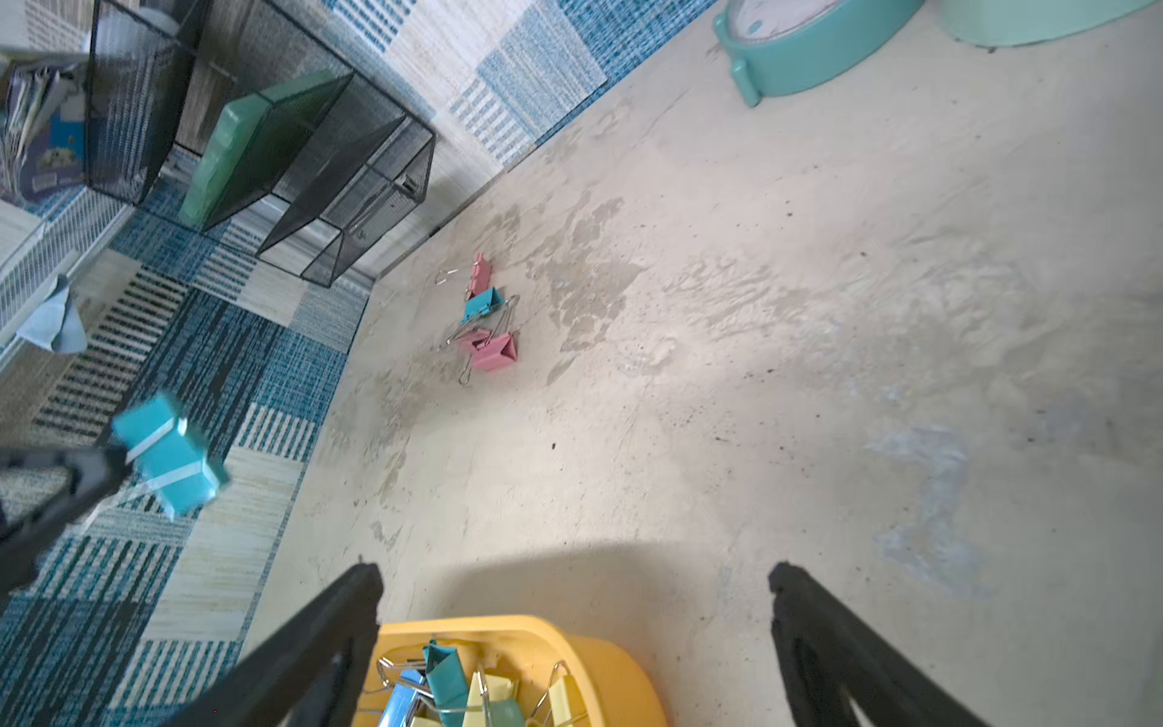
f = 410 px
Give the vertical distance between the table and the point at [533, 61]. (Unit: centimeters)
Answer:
approx. 6.4 cm
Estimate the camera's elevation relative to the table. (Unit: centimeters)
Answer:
approx. 21.6 cm
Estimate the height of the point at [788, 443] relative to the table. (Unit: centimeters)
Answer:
approx. 0.0 cm
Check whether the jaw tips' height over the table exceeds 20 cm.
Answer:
no
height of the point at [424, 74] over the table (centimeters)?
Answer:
approx. 14.2 cm
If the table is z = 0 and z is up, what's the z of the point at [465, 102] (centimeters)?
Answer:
approx. 8.8 cm
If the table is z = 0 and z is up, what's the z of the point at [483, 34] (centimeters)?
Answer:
approx. 12.1 cm
